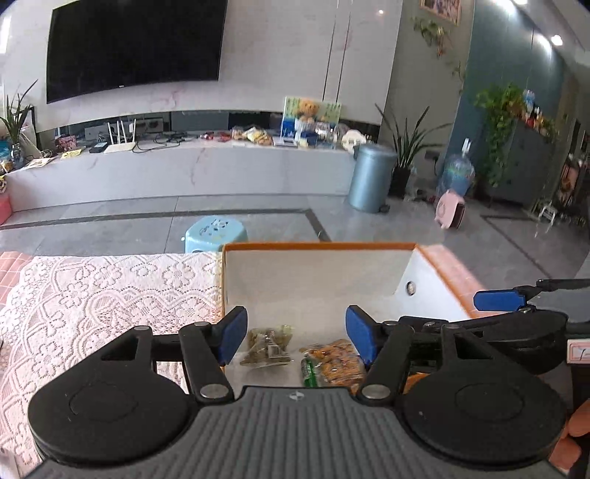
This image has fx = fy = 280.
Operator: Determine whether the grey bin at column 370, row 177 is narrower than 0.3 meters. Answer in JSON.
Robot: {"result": true}
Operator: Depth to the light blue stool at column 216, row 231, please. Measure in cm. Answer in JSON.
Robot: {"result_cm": 102.5}
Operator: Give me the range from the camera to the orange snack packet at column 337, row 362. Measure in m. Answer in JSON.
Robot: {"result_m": 0.305}
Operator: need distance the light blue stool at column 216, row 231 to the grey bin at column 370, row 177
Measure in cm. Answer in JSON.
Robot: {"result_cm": 99.2}
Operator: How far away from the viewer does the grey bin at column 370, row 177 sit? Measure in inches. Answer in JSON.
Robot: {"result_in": 61.7}
